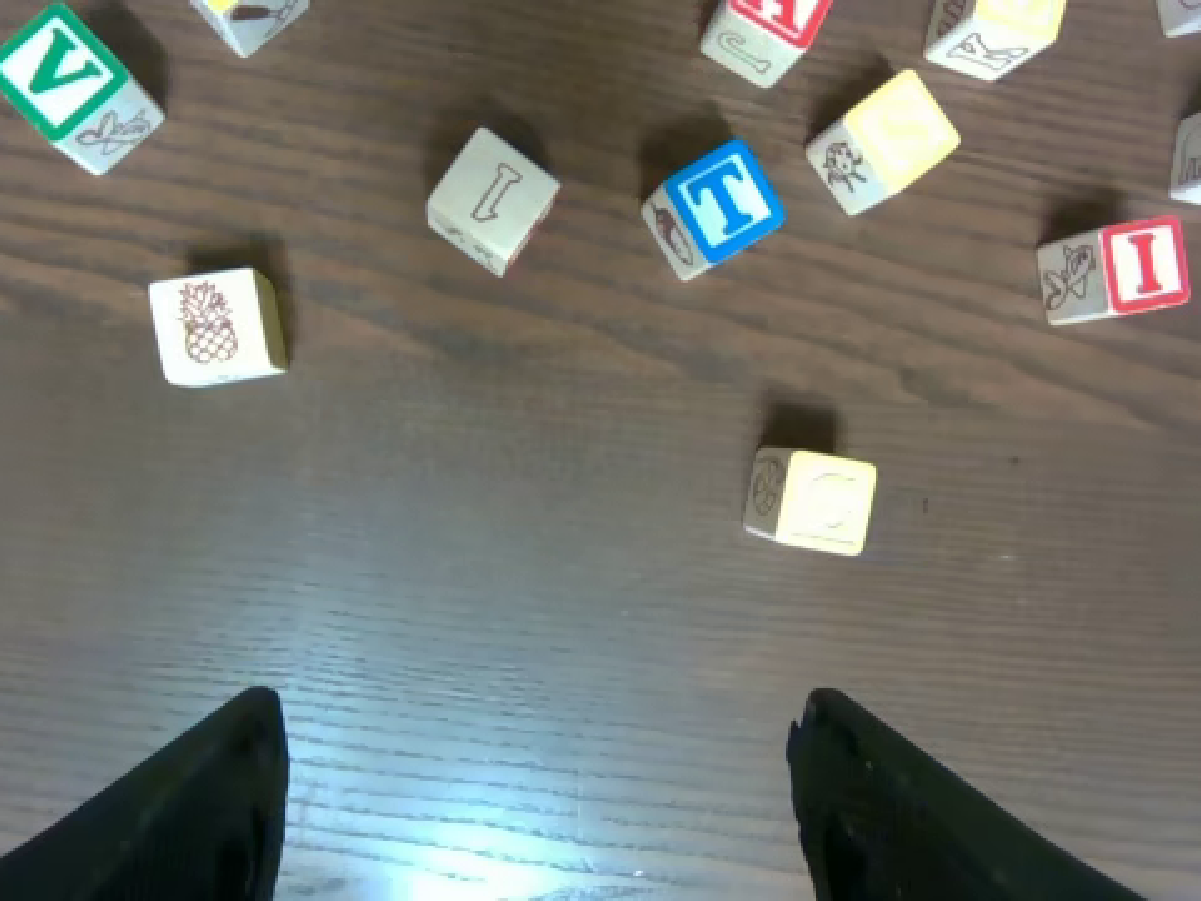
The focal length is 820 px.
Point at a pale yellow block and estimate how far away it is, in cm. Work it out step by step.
Pixel: (809, 496)
Edge pixels: (746, 488), (872, 511)
Apparent size = √((872 - 746)² + (511 - 488)²) = 128 px
True size ≈ 4.1 cm
Distance from the camera = focal length · true size / apparent size = 820 · 4.1 / 128 = 26.3 cm
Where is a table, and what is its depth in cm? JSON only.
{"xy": [481, 654], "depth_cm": 27.8}
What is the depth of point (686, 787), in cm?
28.7
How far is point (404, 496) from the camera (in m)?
0.273
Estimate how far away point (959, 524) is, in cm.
29.5
